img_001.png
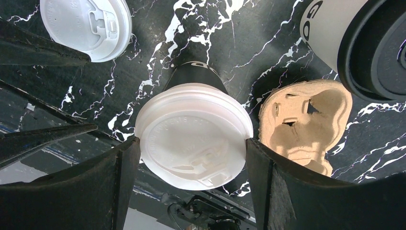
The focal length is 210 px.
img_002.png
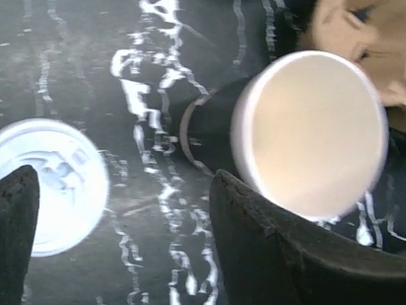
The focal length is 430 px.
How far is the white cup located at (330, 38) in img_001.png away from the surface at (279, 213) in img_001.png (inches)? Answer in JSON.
{"value_in": 5.7}

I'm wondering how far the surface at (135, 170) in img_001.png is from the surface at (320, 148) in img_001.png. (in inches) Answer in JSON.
{"value_in": 9.6}

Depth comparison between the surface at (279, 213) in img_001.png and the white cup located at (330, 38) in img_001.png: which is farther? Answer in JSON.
{"value": "white cup located at (330, 38) in img_001.png"}

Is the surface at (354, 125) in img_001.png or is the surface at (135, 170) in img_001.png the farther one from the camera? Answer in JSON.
{"value": "surface at (354, 125) in img_001.png"}

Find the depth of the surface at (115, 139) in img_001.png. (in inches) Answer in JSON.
{"value_in": 12.4}

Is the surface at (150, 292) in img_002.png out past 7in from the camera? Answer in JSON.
{"value": true}

